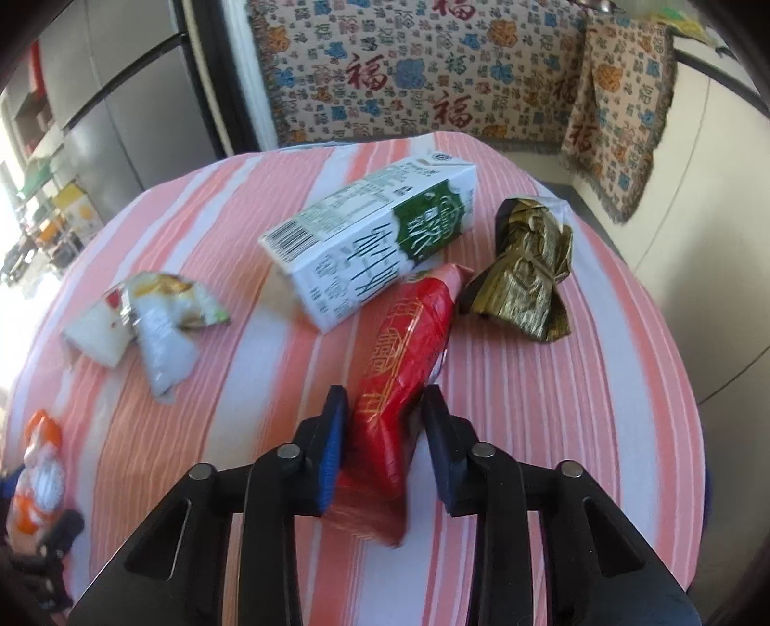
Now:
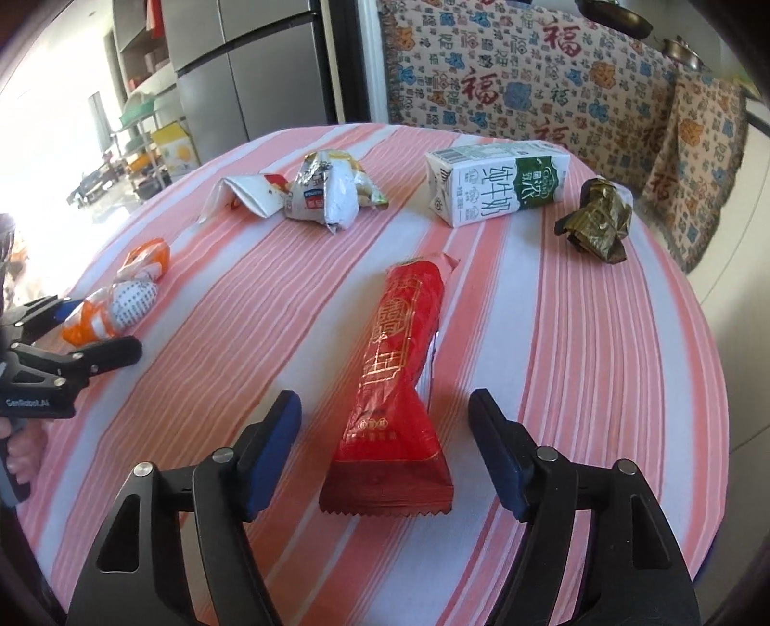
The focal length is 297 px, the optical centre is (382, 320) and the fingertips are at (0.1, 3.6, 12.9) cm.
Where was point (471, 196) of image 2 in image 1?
[336, 290]
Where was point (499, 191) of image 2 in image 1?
[377, 263]
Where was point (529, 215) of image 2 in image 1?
[427, 267]
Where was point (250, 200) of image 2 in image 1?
[94, 350]
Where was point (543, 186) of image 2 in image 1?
[443, 223]
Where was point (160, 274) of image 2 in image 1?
[56, 450]
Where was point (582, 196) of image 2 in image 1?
[497, 226]
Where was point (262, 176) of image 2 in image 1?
[104, 302]
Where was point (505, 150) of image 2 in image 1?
[374, 196]
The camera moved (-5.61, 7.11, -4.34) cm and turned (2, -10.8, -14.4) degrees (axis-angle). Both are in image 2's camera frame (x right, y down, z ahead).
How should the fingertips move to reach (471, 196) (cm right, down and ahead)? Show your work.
Match in image 1: (336, 290)
Lens distortion: too large to triangulate
Estimated depth ≈ 17.8 cm
Right of the camera ≈ 5.9 cm
Down from the camera ≈ -8.1 cm
Offset = (right, down, depth) − fingertips = (5.9, -8.1, 17.8) − (0.1, 3.6, 12.9) = (5.8, -11.7, 4.9) cm
Between the fingers? no
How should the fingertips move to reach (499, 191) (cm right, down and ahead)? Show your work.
Match in image 1: (377, 263)
Lens distortion: too large to triangulate
Estimated depth ≈ 18.0 cm
Right of the camera ≈ 8.1 cm
Down from the camera ≈ -8.8 cm
Offset = (right, down, depth) − fingertips = (8.1, -8.8, 18.0) − (0.1, 3.6, 12.9) = (8.0, -12.4, 5.1) cm
Between the fingers? no
